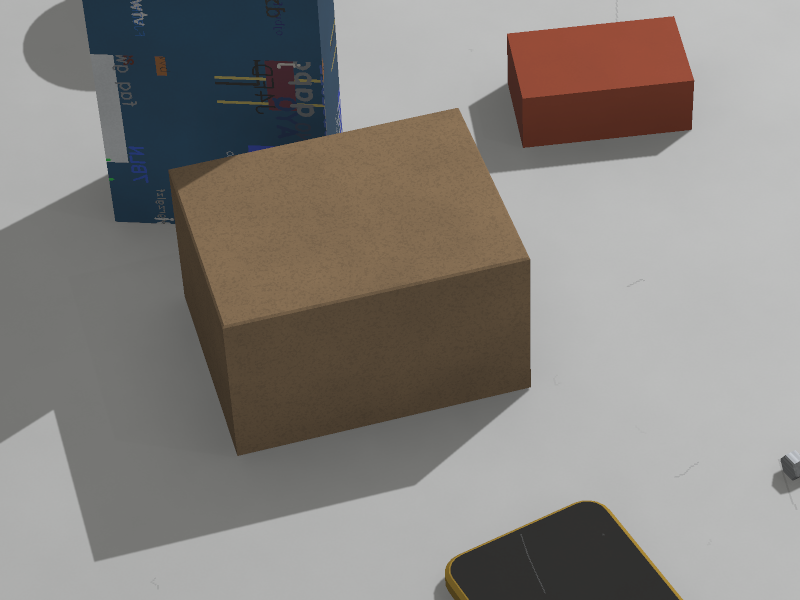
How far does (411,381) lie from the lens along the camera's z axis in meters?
1.012

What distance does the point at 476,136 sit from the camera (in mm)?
1141

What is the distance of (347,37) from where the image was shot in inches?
46.97

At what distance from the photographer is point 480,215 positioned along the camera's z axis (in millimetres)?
1002

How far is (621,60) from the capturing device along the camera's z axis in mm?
1132

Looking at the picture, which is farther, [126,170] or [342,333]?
[126,170]

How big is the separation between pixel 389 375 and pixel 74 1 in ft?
1.003

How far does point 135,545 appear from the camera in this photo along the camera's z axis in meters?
0.983

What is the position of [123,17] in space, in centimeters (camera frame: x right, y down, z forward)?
(-10.7, -10.9, 103.3)

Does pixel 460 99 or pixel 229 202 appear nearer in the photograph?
pixel 229 202

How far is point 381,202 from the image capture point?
3.312 feet

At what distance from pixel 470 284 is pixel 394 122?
3.55 inches

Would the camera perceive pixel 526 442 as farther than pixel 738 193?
No

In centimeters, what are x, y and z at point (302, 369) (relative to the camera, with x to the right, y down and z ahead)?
(-3.6, 2.6, 99.1)

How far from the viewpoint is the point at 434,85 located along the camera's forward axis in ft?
3.828

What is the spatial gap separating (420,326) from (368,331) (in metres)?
0.020

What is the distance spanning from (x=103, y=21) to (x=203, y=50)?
40mm
